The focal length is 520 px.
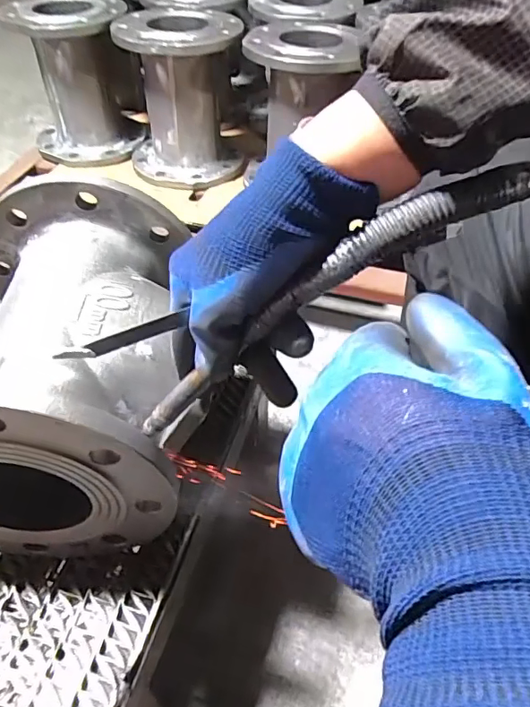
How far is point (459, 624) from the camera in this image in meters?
0.14

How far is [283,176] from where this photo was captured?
0.819ft

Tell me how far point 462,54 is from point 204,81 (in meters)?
0.72

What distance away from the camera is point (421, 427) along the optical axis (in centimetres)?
16.8

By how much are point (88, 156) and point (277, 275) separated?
845 millimetres

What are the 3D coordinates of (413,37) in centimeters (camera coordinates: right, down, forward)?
(6.5, -13.8, 21.9)

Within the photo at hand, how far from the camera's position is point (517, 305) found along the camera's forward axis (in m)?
0.40

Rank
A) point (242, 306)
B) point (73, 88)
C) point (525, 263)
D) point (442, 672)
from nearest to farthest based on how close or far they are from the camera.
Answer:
point (442, 672) → point (242, 306) → point (525, 263) → point (73, 88)

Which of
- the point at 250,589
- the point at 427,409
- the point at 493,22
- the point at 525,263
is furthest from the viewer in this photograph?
the point at 250,589

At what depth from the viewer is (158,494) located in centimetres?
35.8

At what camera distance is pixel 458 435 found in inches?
6.47

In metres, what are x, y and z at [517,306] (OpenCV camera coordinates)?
(0.193, -0.036, 0.397)

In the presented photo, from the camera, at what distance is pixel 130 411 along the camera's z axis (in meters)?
0.39

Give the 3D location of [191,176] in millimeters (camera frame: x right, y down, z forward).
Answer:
(-135, -323, 930)

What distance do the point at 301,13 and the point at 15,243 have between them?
72.7 cm

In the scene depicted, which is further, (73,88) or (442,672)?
(73,88)

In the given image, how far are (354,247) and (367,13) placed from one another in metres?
0.84

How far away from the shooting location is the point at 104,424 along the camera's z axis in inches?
12.06

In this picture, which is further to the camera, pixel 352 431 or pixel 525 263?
pixel 525 263

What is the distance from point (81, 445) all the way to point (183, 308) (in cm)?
10.1

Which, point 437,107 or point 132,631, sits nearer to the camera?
point 437,107

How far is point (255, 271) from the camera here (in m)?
0.26
